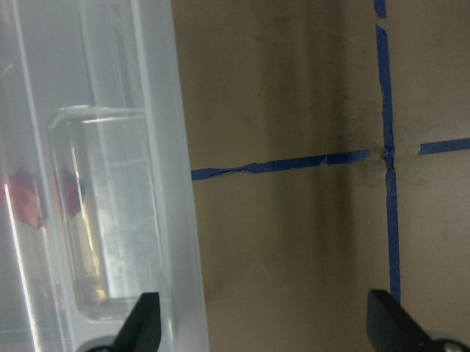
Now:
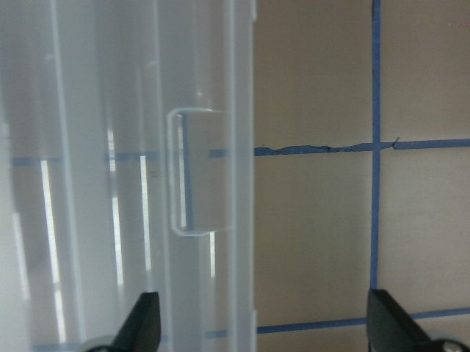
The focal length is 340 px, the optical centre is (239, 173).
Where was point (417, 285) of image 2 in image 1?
out of view
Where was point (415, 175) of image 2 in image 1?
out of view
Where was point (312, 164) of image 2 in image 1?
out of view
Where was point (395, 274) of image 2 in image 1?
out of view
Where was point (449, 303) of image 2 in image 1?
out of view
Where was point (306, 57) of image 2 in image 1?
out of view
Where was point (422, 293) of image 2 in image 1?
out of view
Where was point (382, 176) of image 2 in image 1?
out of view
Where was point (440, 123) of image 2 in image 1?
out of view
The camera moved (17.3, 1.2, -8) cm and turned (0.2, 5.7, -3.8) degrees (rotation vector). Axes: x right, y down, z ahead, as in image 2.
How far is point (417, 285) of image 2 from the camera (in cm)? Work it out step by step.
Same point in image 1: out of view, so can't triangulate
Depth ≈ 46.0 cm
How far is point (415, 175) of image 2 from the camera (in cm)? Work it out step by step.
Same point in image 1: out of view, so can't triangulate
Depth ≈ 43.6 cm
